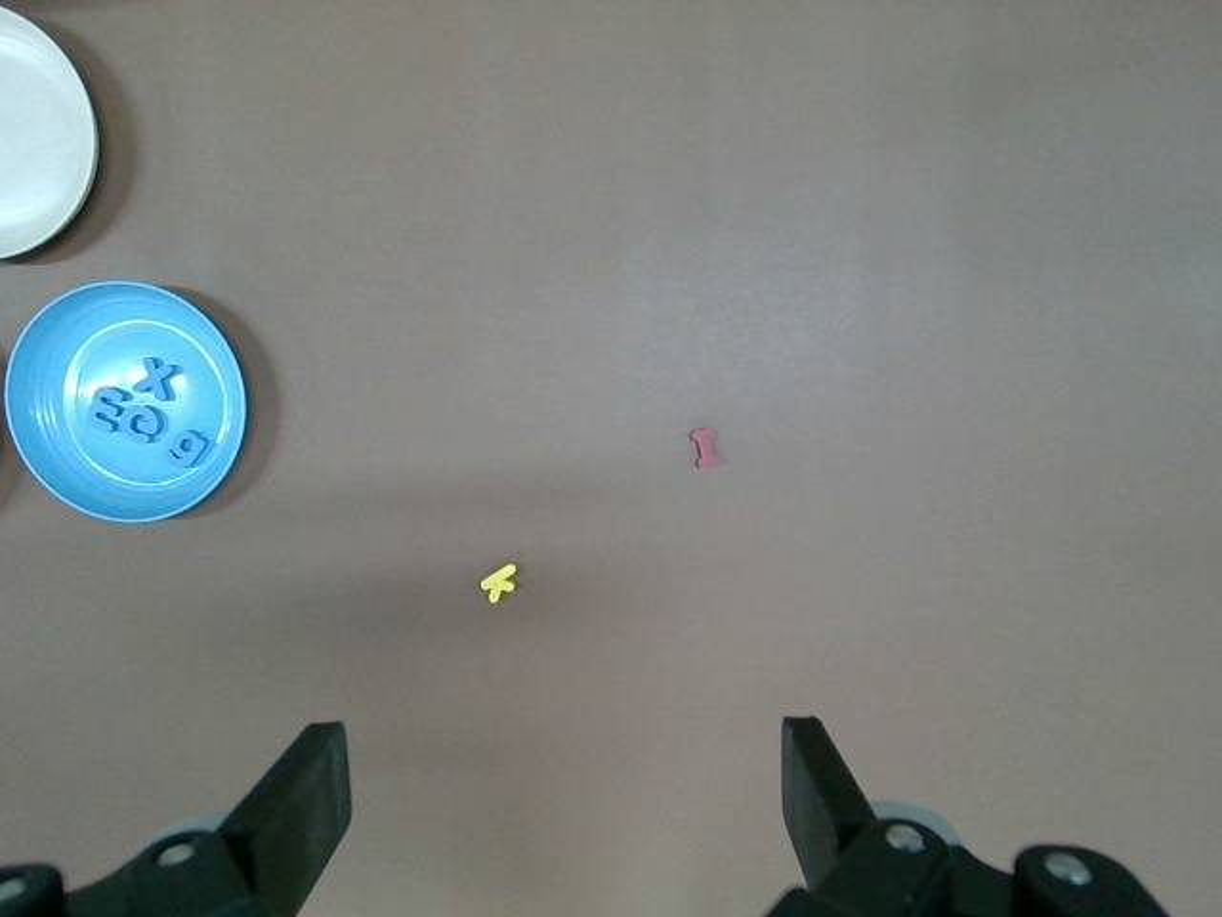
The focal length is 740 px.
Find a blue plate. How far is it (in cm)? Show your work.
Location: (125, 392)
Edge pixels: (38, 314), (212, 489)
Apparent size = √((212 - 38)² + (489 - 314)²) = 247 px
Actual size ≈ 19.7 cm
Distance from the camera = focal length · actual size / apparent size = 740 · 19.7 / 247 = 59.0 cm
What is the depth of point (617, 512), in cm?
62.9
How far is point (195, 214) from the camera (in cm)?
60.9
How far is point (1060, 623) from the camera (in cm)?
63.3
